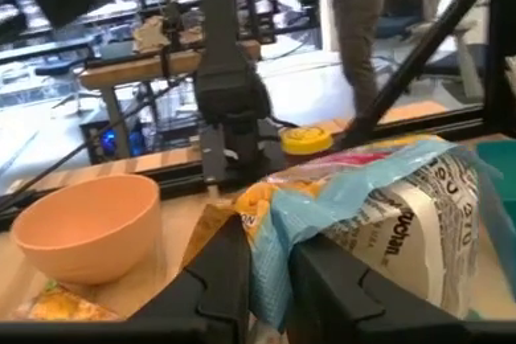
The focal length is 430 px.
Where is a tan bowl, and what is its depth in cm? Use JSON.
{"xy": [58, 233], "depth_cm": 48.0}
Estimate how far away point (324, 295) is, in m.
0.068
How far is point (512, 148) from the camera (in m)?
0.431
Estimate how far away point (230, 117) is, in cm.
56.1
